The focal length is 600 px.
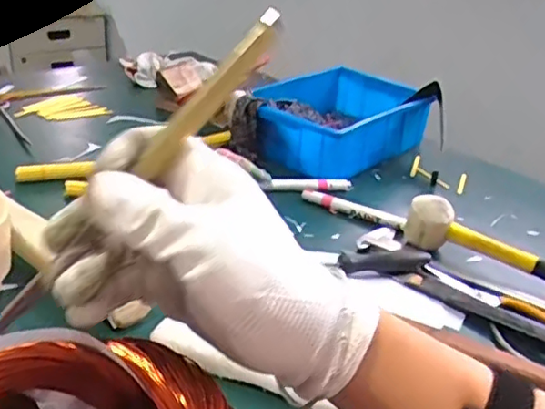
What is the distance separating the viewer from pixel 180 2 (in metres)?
2.47

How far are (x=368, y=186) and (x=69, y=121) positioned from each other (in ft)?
1.61

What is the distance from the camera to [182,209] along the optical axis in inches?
9.66

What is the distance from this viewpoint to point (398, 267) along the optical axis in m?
0.64

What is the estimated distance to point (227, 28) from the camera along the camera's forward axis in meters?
2.44

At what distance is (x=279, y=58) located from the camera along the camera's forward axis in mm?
2321

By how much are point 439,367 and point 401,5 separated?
1602 millimetres

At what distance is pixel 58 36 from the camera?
102.02 inches

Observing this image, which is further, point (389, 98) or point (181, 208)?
point (389, 98)

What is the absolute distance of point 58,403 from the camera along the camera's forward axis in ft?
0.85

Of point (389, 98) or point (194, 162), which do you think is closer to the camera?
point (194, 162)

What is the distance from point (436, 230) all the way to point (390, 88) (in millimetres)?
440

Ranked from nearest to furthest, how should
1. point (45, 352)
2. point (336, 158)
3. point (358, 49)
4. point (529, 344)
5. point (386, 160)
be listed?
point (45, 352), point (529, 344), point (336, 158), point (386, 160), point (358, 49)

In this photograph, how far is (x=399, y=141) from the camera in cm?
95.4

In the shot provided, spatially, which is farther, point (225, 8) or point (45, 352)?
point (225, 8)

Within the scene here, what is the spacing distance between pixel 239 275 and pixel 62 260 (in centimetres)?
7.7

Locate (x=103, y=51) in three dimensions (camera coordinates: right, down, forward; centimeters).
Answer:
(-74.0, -66.9, 263.7)

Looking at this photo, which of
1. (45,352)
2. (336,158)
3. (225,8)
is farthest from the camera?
(225,8)

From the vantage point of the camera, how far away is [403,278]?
634 mm

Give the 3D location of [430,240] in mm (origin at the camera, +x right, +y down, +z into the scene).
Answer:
(180, 41, 675)

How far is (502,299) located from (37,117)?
0.75m

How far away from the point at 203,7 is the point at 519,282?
2.08m

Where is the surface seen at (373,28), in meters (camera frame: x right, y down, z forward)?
(0.323, -0.561, 1.899)
